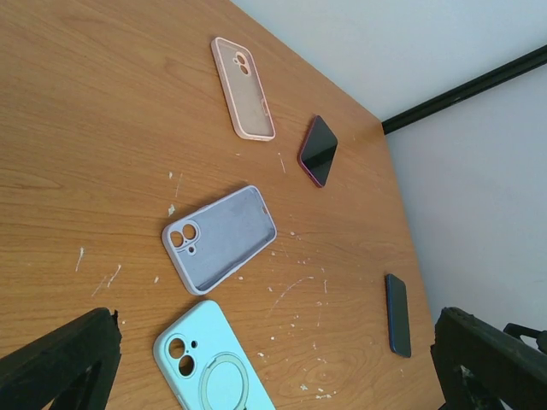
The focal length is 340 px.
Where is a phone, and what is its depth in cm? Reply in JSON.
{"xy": [396, 288], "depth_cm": 66.2}
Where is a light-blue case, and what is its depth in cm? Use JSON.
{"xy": [223, 380], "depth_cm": 30.6}
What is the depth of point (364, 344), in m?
0.527
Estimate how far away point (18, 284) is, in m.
0.223
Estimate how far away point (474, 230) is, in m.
0.779
